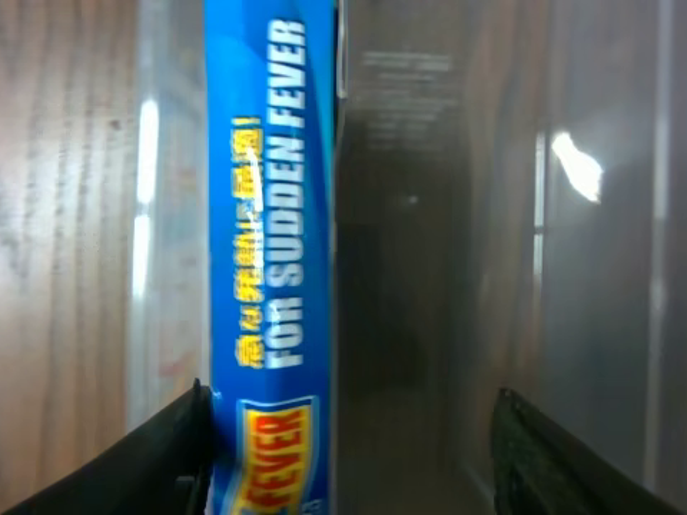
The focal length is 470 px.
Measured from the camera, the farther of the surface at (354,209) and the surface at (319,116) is the surface at (354,209).
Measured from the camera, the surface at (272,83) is 2.7 in away.
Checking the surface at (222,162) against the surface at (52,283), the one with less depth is the surface at (222,162).
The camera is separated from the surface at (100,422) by 7.4 in.
